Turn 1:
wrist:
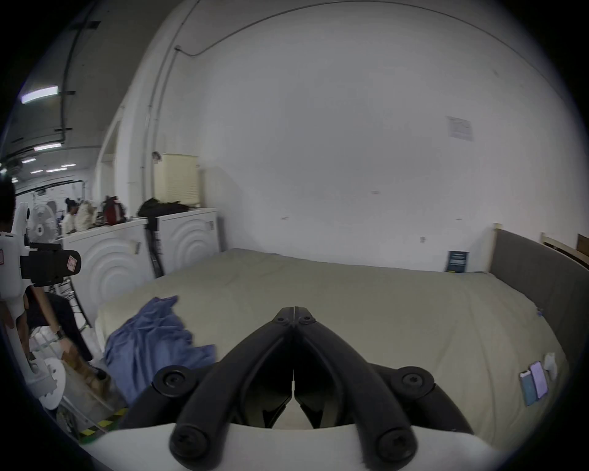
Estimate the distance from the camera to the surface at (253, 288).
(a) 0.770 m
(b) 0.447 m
(a)
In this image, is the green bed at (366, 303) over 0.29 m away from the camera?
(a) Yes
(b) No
(a)
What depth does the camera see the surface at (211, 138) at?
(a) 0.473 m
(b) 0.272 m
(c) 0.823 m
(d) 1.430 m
(d)
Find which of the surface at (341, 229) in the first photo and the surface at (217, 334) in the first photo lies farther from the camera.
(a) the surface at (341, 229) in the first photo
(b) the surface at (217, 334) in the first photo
(a)
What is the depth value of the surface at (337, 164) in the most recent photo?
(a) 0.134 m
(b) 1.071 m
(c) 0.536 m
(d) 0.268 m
(b)
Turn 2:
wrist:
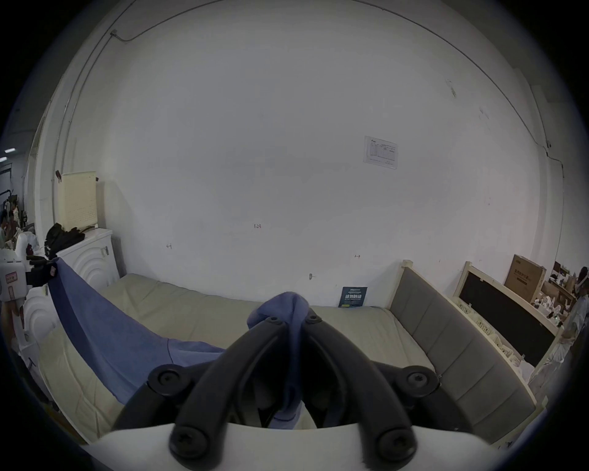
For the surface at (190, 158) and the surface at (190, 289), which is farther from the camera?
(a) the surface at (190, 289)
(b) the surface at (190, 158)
(a)
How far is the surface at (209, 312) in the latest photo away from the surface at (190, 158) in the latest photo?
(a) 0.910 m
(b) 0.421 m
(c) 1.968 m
(a)
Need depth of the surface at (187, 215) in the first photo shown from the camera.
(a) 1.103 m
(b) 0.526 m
(a)
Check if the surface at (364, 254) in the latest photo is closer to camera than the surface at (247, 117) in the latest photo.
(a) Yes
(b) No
(b)
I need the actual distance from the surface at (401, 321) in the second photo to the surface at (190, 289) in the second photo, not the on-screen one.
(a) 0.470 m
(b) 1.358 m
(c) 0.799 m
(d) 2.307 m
(b)
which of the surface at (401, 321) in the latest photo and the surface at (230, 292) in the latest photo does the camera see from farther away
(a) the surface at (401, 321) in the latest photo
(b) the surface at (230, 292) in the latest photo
(b)
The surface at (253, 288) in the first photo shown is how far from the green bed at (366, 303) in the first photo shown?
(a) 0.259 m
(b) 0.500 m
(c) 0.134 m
(b)
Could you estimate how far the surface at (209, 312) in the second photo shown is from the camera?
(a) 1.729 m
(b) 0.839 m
(b)
